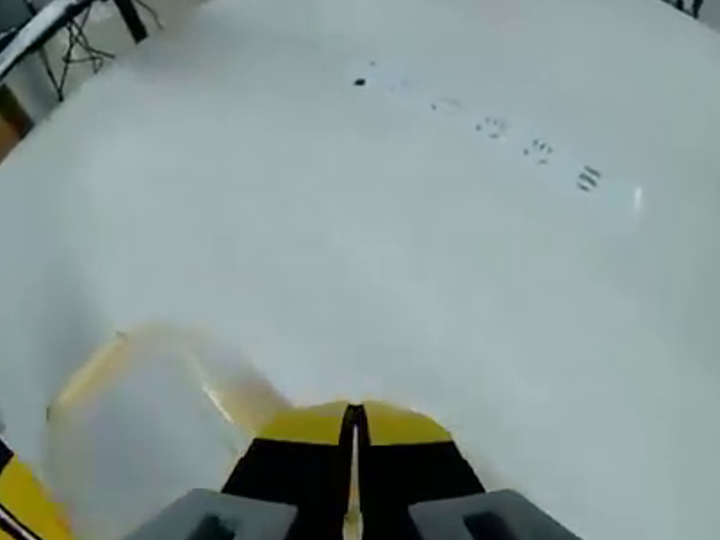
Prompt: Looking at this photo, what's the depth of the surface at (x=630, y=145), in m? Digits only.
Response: 0.236

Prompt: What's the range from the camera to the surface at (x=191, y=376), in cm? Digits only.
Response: 20.2

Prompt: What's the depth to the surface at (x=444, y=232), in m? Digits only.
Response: 0.224

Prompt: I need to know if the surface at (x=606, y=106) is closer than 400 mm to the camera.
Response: Yes.

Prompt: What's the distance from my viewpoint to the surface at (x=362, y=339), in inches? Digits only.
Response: 7.9

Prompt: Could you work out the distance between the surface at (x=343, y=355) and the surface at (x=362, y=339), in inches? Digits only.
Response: 0.5

